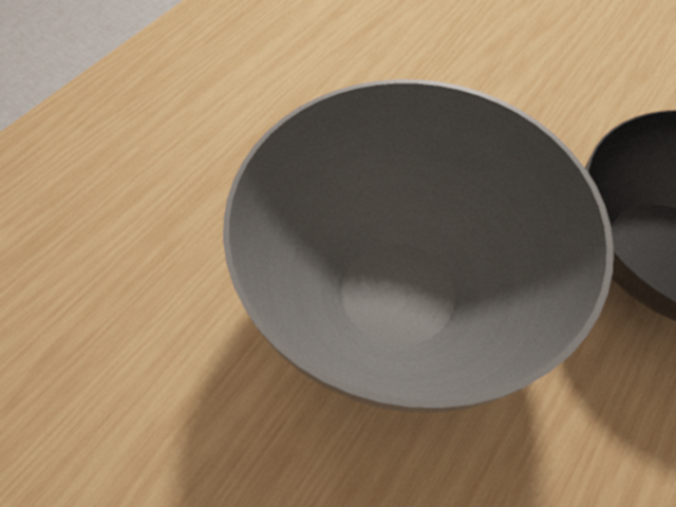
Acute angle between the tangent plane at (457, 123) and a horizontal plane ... 77°
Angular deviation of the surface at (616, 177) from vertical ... 43°
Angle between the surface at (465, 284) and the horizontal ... 40°
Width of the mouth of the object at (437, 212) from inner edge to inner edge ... 7.5 inches
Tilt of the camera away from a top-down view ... 30°
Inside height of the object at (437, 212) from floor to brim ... 3.7 inches
